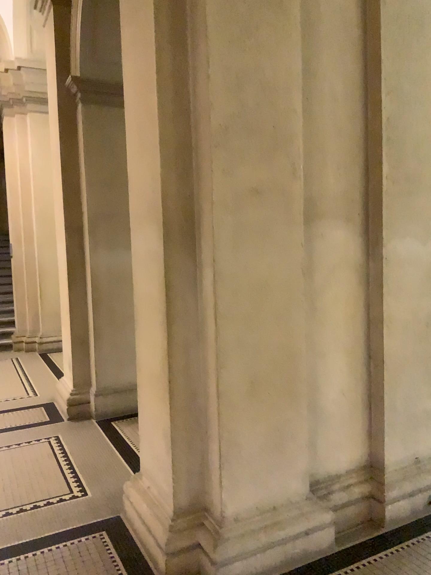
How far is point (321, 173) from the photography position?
103 inches

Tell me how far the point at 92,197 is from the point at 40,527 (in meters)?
2.88

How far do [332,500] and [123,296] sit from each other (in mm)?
2841

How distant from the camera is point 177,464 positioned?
8.01ft

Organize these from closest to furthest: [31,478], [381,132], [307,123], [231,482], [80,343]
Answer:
1. [231,482]
2. [307,123]
3. [381,132]
4. [31,478]
5. [80,343]

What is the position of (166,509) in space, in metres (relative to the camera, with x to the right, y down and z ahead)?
(-0.25, 1.19, 2.48)

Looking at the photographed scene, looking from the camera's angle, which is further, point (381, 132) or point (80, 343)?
point (80, 343)

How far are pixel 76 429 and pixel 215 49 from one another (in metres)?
3.43

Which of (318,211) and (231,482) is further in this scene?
(318,211)

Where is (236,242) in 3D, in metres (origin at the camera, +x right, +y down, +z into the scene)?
(0.10, -0.19, 2.30)

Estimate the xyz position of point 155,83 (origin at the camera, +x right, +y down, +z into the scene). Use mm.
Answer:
(-285, -946, 2281)

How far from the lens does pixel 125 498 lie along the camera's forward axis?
271 centimetres

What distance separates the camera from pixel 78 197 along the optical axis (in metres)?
4.53

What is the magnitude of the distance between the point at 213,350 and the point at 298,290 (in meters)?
0.58

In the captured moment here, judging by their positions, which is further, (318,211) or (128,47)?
(318,211)

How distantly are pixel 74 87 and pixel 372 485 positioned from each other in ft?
13.3

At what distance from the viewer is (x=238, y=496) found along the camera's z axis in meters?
2.38

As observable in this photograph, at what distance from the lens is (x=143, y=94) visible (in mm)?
2303

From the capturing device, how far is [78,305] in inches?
184

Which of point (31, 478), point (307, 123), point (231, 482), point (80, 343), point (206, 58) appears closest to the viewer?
point (206, 58)

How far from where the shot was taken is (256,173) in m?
2.33

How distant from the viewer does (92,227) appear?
460 centimetres

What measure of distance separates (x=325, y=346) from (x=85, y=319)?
276cm
